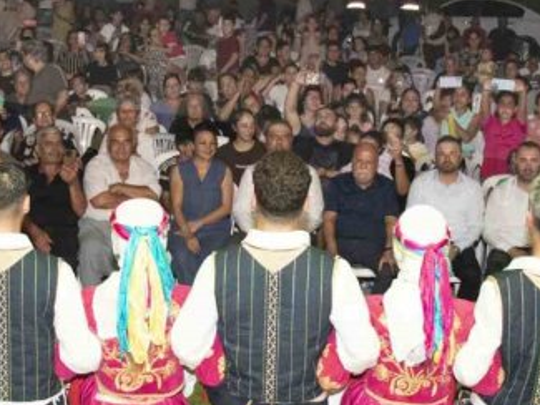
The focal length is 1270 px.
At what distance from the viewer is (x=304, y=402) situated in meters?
4.09

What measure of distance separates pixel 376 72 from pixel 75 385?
923 centimetres

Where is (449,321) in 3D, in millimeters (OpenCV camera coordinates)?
(581, 386, 4131)

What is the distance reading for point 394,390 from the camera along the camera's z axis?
4.18 m

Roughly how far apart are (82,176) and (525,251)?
9.92ft

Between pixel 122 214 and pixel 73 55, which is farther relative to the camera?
pixel 73 55

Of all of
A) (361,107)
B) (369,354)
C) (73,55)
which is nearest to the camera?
(369,354)

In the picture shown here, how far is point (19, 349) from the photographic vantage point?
402cm

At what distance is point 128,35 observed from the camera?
15.3 meters

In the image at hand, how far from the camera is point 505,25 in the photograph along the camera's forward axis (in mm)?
18743

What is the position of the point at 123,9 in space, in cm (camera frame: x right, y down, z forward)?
(-229, -302, 2005)

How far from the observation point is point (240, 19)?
1891 centimetres

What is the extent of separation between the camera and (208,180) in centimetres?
823

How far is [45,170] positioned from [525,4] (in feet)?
64.0

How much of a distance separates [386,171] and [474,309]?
514 centimetres

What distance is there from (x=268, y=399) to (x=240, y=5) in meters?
21.4

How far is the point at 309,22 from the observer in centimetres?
1582

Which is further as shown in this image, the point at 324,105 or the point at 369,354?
the point at 324,105

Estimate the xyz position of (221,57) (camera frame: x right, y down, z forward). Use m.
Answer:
(-0.57, -1.72, 15.22)

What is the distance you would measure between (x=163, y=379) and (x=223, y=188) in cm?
410

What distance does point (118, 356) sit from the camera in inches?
163

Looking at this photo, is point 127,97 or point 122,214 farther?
point 127,97

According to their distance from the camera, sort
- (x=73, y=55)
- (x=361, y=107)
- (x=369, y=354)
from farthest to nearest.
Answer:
1. (x=73, y=55)
2. (x=361, y=107)
3. (x=369, y=354)
